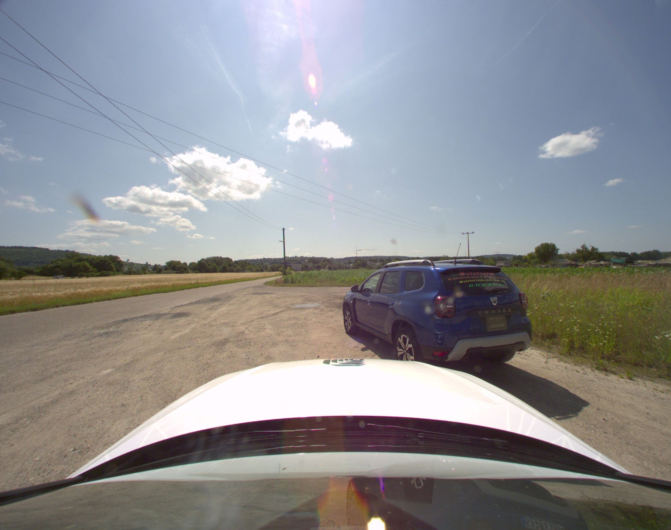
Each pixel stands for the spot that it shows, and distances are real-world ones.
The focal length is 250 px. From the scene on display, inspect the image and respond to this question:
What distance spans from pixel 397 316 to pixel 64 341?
7.46 meters

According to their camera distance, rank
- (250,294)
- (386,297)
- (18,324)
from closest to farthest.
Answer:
(386,297) → (18,324) → (250,294)

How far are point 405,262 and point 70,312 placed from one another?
12580mm

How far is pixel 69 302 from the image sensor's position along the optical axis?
11.5 m

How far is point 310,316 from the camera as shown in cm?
844

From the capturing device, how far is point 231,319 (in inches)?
317

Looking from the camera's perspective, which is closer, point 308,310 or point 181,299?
point 308,310

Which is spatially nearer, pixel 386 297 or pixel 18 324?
pixel 386 297

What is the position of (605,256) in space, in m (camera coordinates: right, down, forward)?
(65.81, -1.65, 62.35)

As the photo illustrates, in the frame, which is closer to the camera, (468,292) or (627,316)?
(468,292)

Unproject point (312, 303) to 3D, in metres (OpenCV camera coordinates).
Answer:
(-1.28, 1.85, 11.65)

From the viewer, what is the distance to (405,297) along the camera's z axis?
3.77 metres

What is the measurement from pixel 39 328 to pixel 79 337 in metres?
2.00

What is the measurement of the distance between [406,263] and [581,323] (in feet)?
13.6

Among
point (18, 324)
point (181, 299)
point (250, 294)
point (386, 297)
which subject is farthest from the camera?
point (250, 294)

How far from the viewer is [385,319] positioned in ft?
14.6

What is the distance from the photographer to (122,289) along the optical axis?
53.9 ft

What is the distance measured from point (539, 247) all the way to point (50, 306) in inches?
3652

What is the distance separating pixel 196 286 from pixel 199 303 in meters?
12.8

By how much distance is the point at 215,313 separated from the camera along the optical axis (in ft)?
30.5

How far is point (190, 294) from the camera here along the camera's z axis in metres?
16.2

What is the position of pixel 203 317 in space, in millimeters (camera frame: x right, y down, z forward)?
(-4652, 1816, 8529)

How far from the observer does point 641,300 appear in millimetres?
6362
